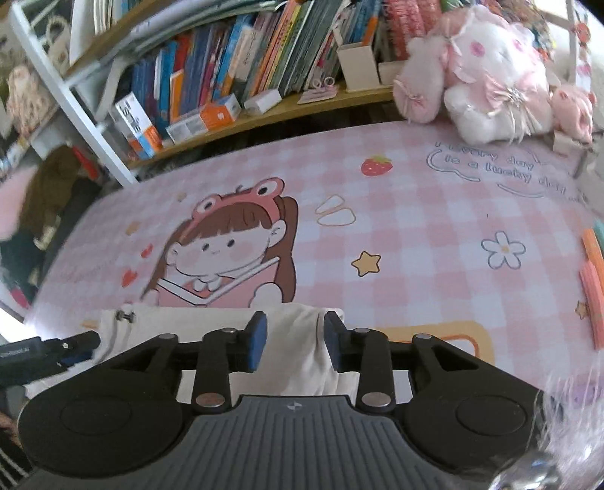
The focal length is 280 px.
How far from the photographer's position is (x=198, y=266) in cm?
32.0

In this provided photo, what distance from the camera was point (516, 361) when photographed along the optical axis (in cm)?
14.2

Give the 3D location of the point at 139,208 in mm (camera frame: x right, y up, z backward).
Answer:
(-297, 83, -490)

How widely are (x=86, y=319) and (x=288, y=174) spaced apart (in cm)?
38.0

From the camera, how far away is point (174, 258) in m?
0.347

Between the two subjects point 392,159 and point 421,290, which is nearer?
point 421,290

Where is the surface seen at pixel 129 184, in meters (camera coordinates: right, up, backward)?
(-0.402, 0.164, -0.602)

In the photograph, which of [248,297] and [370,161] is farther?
[370,161]

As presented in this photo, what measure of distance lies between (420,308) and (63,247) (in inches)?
32.10

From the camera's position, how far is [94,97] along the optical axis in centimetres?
49.0

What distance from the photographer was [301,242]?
11.25 inches

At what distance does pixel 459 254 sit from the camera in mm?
213

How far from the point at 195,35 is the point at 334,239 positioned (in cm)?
45.2

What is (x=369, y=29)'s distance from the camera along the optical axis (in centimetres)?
29.6

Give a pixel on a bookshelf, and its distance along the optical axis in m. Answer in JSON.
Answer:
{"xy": [234, 75], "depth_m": 0.454}

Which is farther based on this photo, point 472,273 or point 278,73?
point 278,73

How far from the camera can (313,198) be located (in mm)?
321

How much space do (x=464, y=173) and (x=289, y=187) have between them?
214 mm
